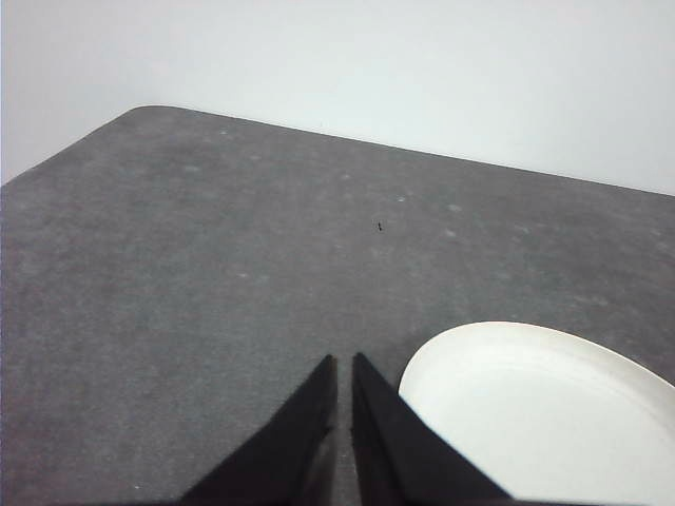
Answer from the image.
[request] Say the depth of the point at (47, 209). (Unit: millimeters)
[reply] 410mm
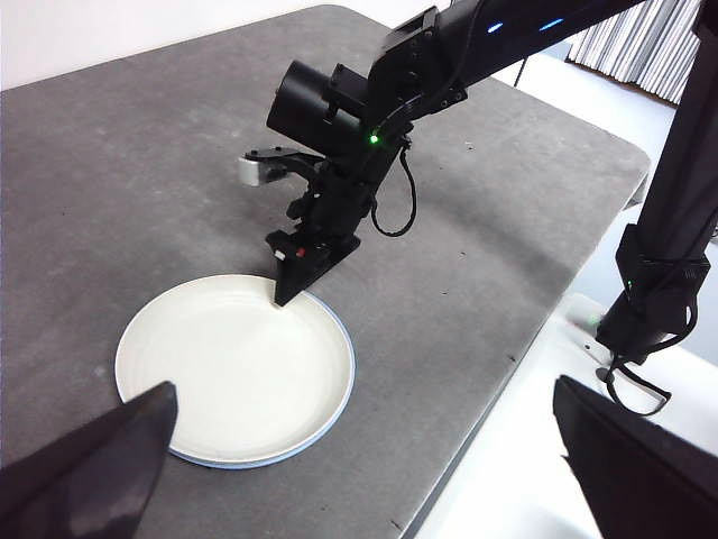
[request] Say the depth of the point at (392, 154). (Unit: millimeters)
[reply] 447mm
